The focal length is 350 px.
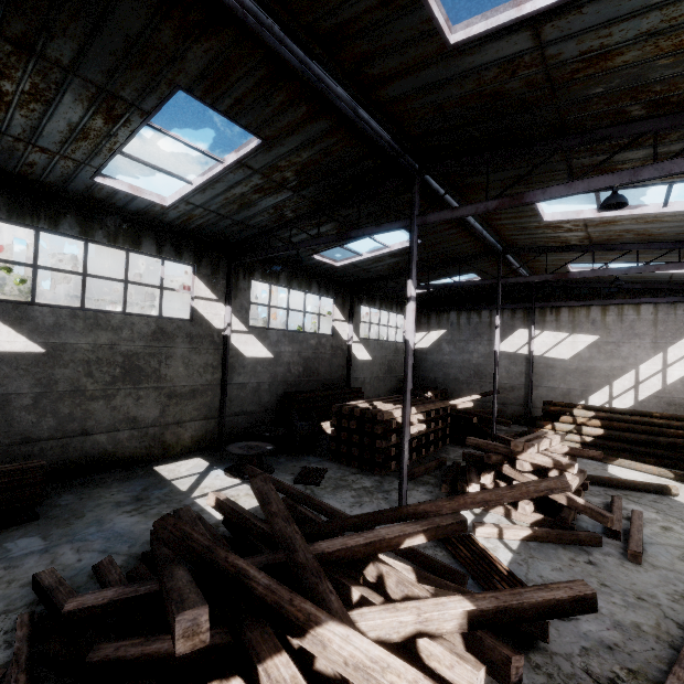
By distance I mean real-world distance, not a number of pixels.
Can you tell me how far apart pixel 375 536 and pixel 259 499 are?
1.76m

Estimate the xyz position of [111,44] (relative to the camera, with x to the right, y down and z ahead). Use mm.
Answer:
(-3543, -4580, 5491)

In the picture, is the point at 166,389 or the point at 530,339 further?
the point at 530,339

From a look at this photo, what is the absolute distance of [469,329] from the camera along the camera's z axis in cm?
2376

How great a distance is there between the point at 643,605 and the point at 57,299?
2252 inches

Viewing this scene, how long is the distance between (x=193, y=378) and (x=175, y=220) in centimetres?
547

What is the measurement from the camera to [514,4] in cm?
466

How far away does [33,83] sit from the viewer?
6.13 meters

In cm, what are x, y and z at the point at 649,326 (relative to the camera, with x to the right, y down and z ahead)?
(1573, -81, 1812)

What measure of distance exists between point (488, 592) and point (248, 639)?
263cm

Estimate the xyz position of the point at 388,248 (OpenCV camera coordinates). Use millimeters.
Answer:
(1993, -3944, 15019)

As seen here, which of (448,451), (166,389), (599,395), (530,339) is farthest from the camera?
(530,339)

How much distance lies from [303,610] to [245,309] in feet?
40.9

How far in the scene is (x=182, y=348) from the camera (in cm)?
1250

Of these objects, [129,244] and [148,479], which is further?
[129,244]

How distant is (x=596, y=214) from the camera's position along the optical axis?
10610 millimetres

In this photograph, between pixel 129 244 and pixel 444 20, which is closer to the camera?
pixel 444 20

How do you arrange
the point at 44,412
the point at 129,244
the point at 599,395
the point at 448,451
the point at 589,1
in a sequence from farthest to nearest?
the point at 599,395, the point at 448,451, the point at 129,244, the point at 44,412, the point at 589,1

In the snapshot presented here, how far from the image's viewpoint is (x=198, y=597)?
2743 millimetres

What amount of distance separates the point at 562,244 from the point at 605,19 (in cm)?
1049

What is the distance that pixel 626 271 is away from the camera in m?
12.6

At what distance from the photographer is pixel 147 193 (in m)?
10.0

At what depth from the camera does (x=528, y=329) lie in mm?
21527
